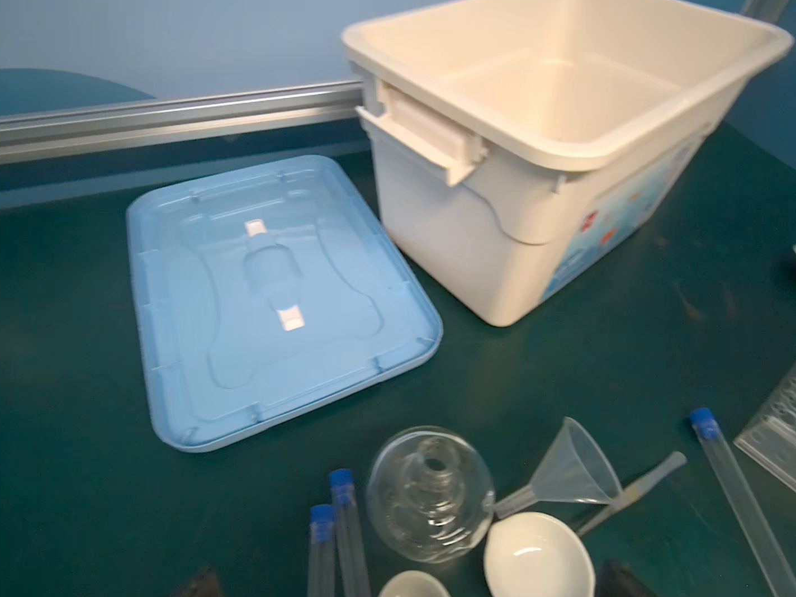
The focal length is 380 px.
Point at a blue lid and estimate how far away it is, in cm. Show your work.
Position in the image: (287, 311)
Endpoints: (141, 338), (387, 236)
Apparent size = √((387 − 141)² + (338 − 236)²) = 266 px
Actual size ≈ 24.1 cm
Depth = focal length × actual size ÷ apparent size = 380 × 24.1 ÷ 266 = 34.4 cm
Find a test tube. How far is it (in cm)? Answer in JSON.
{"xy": [347, 521], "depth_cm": 25.1}
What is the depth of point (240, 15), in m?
0.39
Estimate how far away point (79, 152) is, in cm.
38.3
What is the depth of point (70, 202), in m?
0.43
